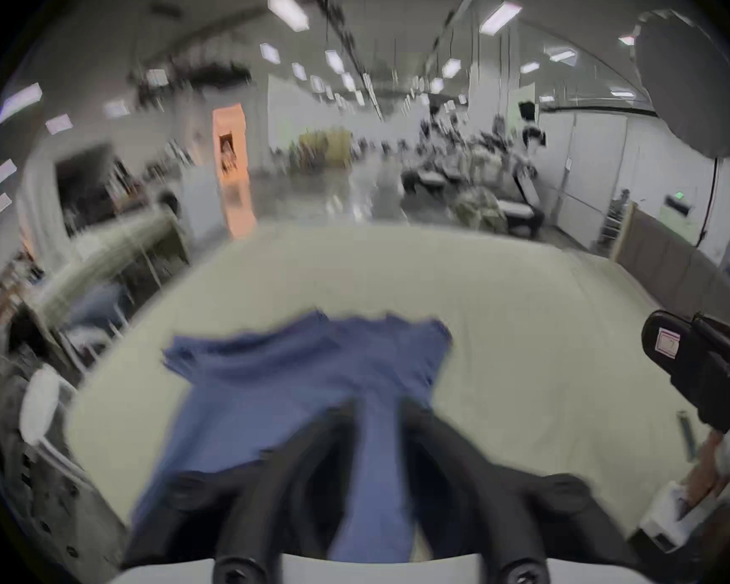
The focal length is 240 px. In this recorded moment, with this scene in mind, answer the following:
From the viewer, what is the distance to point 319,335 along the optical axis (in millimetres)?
433

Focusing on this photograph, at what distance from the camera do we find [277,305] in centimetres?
53.7

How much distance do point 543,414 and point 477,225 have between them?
54.06 inches

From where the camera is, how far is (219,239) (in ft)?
7.178

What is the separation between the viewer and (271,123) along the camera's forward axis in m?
5.534

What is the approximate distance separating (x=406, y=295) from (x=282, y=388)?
354 mm

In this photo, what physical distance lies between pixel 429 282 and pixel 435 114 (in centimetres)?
375.9

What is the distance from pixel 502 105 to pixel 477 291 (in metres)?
6.228

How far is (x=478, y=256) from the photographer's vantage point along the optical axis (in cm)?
76.4

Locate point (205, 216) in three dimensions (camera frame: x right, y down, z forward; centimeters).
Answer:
(-166.8, -78.2, 206.5)

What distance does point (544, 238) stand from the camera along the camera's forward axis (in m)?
2.284

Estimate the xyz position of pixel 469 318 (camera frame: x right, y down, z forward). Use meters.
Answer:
(0.234, 0.059, 0.499)

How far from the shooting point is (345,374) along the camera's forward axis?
372 millimetres

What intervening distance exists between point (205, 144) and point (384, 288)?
8200 millimetres

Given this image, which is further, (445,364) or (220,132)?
(220,132)

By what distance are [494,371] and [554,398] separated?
0.133 metres

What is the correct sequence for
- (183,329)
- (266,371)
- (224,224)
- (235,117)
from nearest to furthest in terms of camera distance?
(266,371) < (183,329) < (224,224) < (235,117)

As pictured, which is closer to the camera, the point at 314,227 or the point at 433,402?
the point at 433,402

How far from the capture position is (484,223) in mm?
1402

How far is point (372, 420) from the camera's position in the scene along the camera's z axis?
0.255m

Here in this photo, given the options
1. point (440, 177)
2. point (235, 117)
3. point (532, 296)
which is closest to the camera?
point (532, 296)

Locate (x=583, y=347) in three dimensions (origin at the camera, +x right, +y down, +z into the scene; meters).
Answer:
(0.520, 0.132, 0.399)

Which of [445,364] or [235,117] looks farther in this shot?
[235,117]
